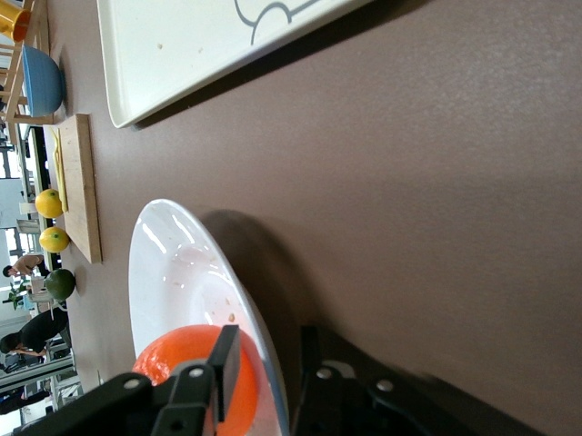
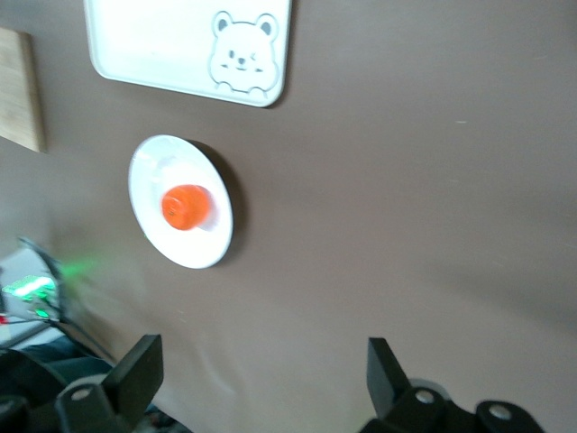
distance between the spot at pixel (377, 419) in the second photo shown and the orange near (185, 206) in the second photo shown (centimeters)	49
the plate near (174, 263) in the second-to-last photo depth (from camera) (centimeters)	26
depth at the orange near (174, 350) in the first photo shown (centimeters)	18
